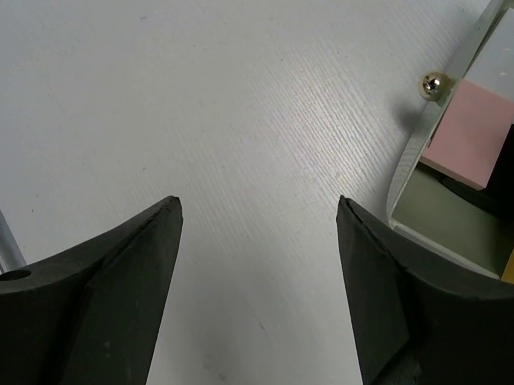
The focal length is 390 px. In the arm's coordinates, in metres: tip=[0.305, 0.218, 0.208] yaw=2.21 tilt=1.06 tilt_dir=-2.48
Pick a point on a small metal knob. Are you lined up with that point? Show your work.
Small metal knob: at (433, 84)
Spot straight below the gripper: (278, 219)
Offset right in the image ≈ 0.115 m
Offset up in the image ≈ 0.096 m
Image right, in the arm's axes = (cos(yaw), sin(yaw)) = (cos(2.21), sin(2.21)) = (-0.597, 0.803)
Image up, in the arm's axes = (-sin(yaw), cos(yaw)) = (-0.803, -0.597)
Move = offset right × image right + offset up × image up = 0.115 × (-0.597, 0.803) + 0.096 × (-0.803, -0.597) = (-0.146, 0.035) m
New position = tip + move = (0.305, 0.218) + (-0.146, 0.035) = (0.159, 0.253) m
Length of the move = √((-0.146)² + 0.035²) = 0.150 m
Lined up (within 0.02 m)? 0.150 ≥ 0.02, so no
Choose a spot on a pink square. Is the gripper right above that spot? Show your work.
Pink square: at (465, 147)
Spot straight below the gripper: (278, 219)
Offset right in the image ≈ 0.138 m
Offset up in the image ≈ 0.051 m
Image right, in the arm's axes = (cos(yaw), sin(yaw)) = (cos(2.21), sin(2.21)) = (-0.597, 0.803)
Image up, in the arm's axes = (-sin(yaw), cos(yaw)) = (-0.803, -0.597)
Move = offset right × image right + offset up × image up = 0.138 × (-0.597, 0.803) + 0.051 × (-0.803, -0.597) = (-0.123, 0.080) m
New position = tip + move = (0.305, 0.218) + (-0.123, 0.080) = (0.182, 0.298) m
Length of the move = √((-0.123)² + 0.080²) = 0.147 m
Lined up (within 0.02 m)? 0.147 ≥ 0.02, so no
